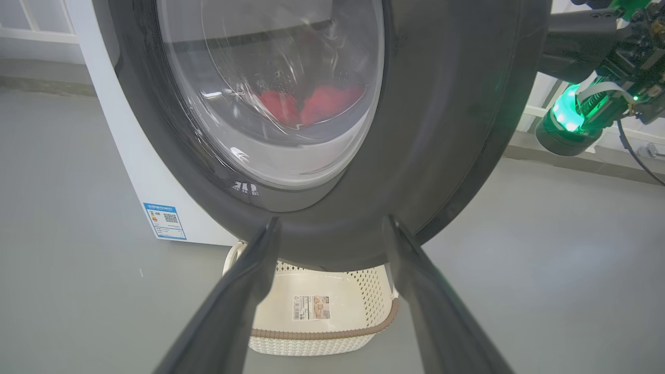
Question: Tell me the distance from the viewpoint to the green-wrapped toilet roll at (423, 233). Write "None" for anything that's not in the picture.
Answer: None

